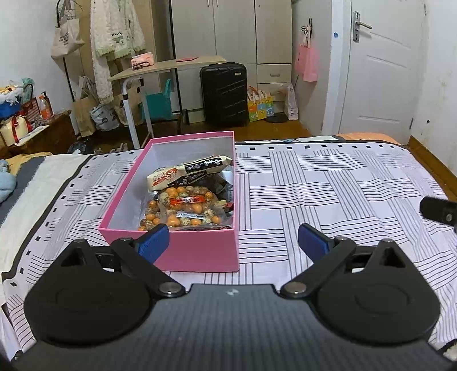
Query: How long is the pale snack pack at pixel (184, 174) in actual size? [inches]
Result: 5.8 inches
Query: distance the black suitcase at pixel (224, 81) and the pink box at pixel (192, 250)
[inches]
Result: 56.7 inches
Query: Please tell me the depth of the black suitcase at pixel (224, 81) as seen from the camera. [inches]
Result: 57.9 inches
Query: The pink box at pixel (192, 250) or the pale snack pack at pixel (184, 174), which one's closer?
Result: the pink box
